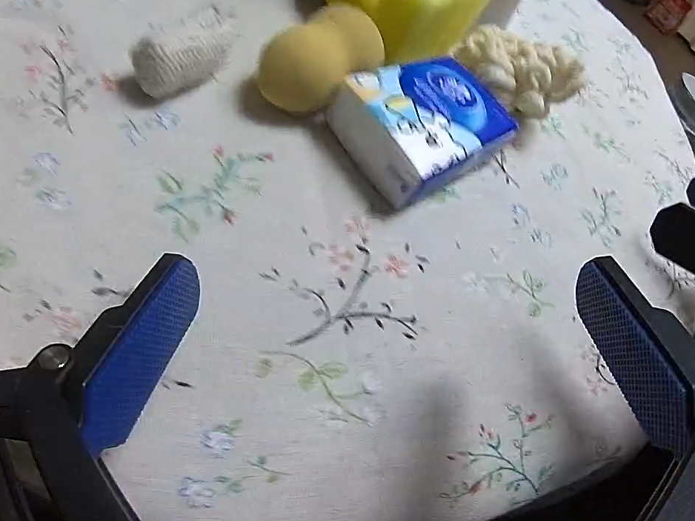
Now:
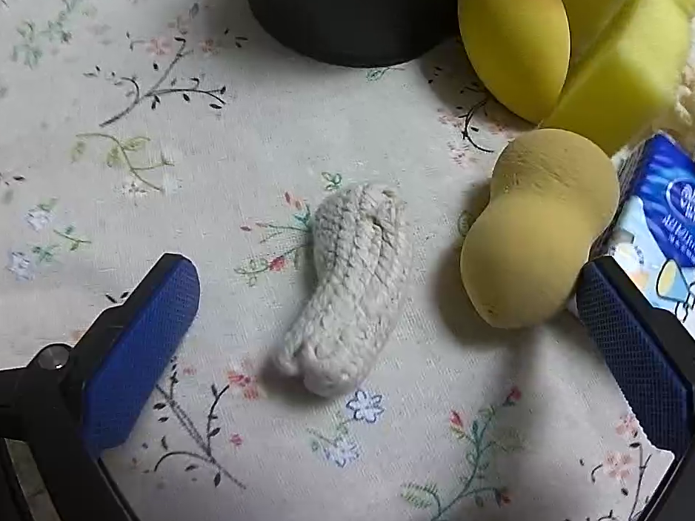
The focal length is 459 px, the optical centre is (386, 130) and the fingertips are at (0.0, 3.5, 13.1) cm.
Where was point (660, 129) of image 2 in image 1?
[453, 56]
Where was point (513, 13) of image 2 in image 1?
out of view
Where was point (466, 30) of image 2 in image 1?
out of view
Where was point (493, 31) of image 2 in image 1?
out of view
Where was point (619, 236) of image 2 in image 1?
[370, 71]
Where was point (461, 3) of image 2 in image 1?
out of view
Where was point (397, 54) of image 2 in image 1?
out of view
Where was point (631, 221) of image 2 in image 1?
[387, 71]
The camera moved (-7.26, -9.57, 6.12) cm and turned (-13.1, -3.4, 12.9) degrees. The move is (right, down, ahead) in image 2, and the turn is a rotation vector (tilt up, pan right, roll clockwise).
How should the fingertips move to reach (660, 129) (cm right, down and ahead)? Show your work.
Match in image 1: (453, 56)
Lens distortion: too large to triangulate
Depth by eye ≈ 15.5 cm
Right of the camera ≈ 10.6 cm
Down from the camera ≈ 0.0 cm
Offset = (right, down, depth) - fingertips = (10.6, 0.0, 15.5) - (0.0, 3.5, 13.1) = (10.6, -3.5, 2.4) cm
Between the fingers? no
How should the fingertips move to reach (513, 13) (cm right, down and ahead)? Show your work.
Match in image 1: out of view, so can't triangulate
Depth by eye ≈ 14.2 cm
Right of the camera ≈ 4.1 cm
Down from the camera ≈ -3.8 cm
Offset = (right, down, depth) - fingertips = (4.1, -3.8, 14.2) - (0.0, 3.5, 13.1) = (4.1, -7.3, 1.1) cm
Between the fingers? no
